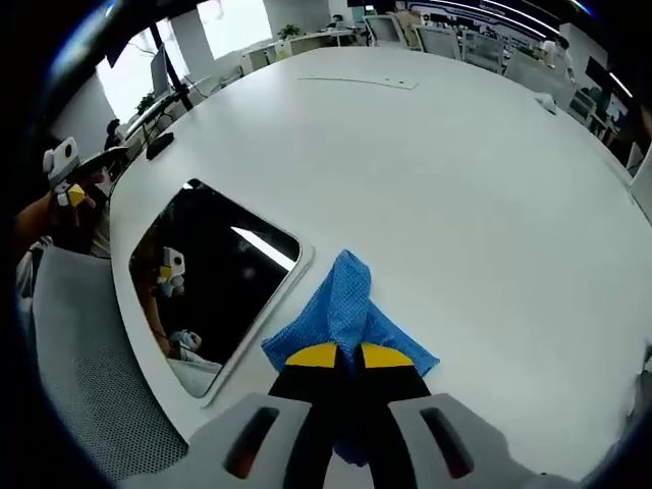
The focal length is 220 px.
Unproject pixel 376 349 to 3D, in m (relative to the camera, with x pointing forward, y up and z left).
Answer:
(0.094, -0.049, -0.019)

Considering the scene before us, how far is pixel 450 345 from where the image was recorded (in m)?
0.111

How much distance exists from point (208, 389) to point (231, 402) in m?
0.022

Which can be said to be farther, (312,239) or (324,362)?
(312,239)

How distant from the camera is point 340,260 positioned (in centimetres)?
12.0

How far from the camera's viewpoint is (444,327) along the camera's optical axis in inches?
4.66

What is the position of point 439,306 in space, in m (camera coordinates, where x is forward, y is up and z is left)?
(0.126, -0.038, -0.067)

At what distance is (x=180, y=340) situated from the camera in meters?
0.131

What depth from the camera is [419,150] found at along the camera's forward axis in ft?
0.681

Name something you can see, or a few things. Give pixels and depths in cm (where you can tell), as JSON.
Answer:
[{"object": "blue cleaning cloth", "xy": [346, 306], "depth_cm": 10.7}, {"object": "mirror", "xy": [209, 275]}, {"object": "grey mesh chair", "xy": [82, 357]}, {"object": "white table", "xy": [438, 163], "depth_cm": 19.4}]

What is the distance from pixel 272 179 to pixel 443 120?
25.0 centimetres

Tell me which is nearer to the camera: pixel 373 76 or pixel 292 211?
pixel 292 211

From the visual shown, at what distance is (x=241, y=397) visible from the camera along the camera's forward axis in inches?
4.30

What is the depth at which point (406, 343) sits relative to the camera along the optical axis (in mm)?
107

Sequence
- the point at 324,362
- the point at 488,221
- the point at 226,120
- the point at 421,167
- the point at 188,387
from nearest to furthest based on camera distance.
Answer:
the point at 324,362 → the point at 188,387 → the point at 488,221 → the point at 421,167 → the point at 226,120

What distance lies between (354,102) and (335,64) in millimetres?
385

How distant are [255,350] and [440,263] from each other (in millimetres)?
143

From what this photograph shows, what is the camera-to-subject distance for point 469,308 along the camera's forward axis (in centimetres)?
12.1
